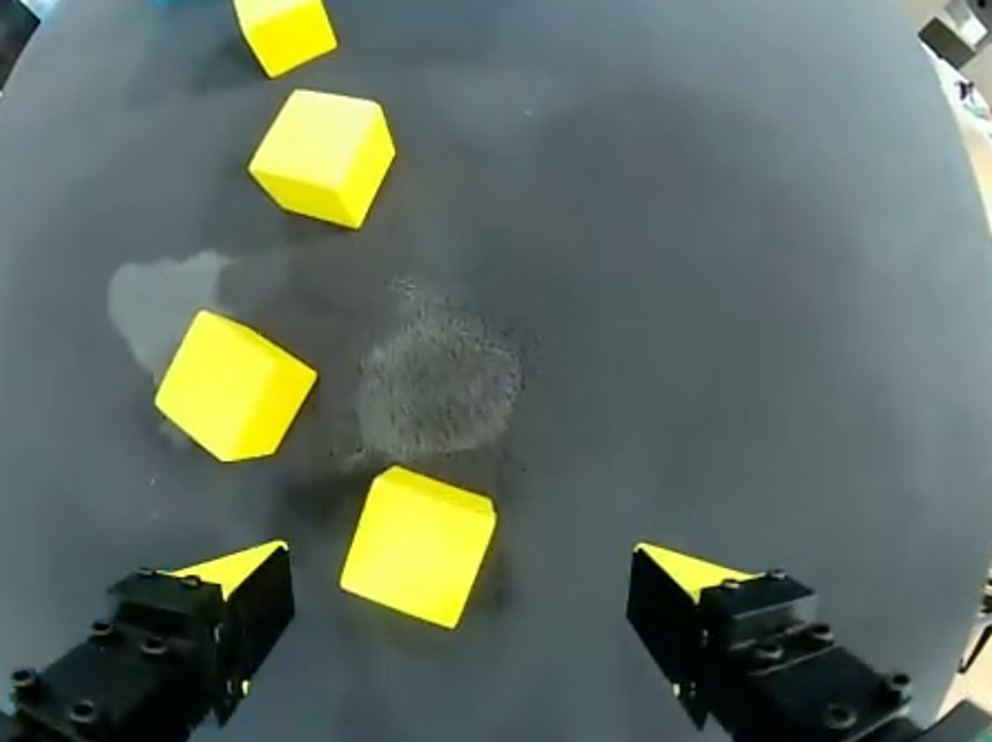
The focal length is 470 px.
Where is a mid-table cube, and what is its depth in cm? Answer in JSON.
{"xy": [417, 549], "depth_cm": 10.7}
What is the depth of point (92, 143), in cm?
15.4
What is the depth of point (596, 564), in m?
0.13
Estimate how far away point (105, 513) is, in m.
0.14
